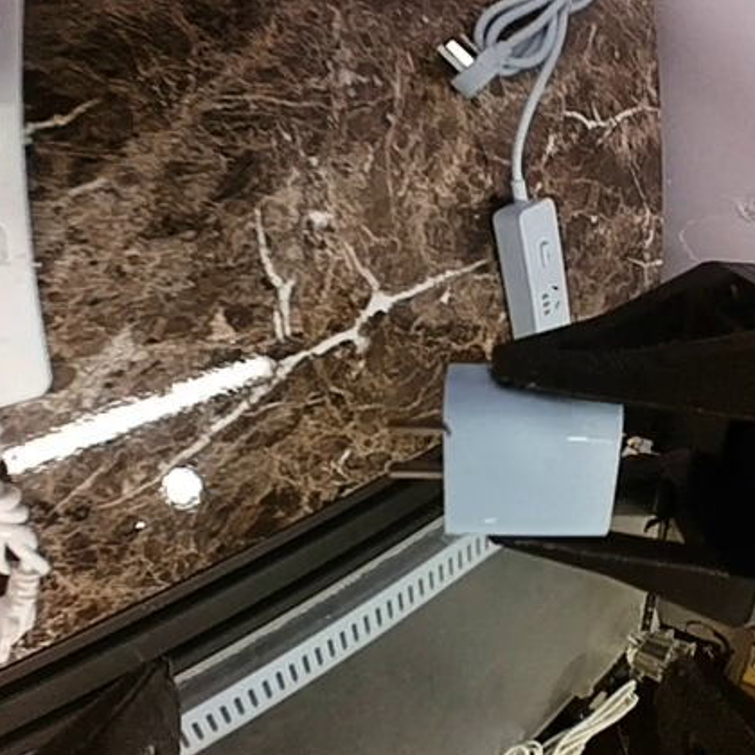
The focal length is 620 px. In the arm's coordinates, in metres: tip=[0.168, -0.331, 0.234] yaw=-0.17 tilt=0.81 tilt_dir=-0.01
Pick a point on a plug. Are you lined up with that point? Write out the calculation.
Plug: pixel (532, 452)
Where the gripper would land if lowered straight down: (59, 401)
Error right in the image ≈ 0.057 m
Error up in the image ≈ 0.020 m (measured parallel to the ground, though from here the point appears below the landing spot)
Image right, in the arm's axes = (cos(yaw), sin(yaw)) = (cos(-0.17), sin(-0.17)) = (0.986, -0.169)
Image up, in the arm's axes = (-sin(yaw), cos(yaw)) = (0.169, 0.986)
Move = error right * image right + error up * image up = 0.057 * (0.986, -0.169) + 0.020 * (0.169, 0.986) = (0.060, 0.010) m
New position = tip + move = (0.168, -0.331) + (0.060, 0.010) = (0.228, -0.321) m
Distance to move = sqrt(0.060^2 + 0.010^2) = 0.061 m
Lined up (within 0.02 m)? 0.061 >= 0.02, so no
